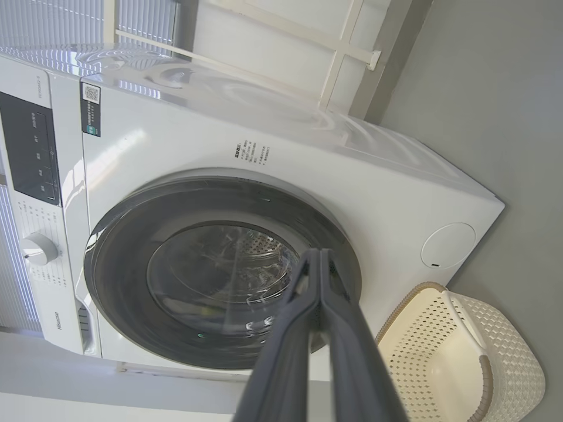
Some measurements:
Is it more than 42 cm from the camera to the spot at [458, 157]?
yes
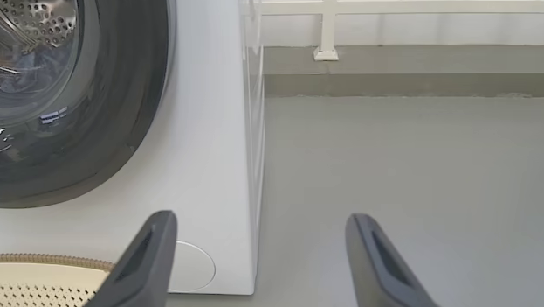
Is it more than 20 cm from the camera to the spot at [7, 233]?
yes
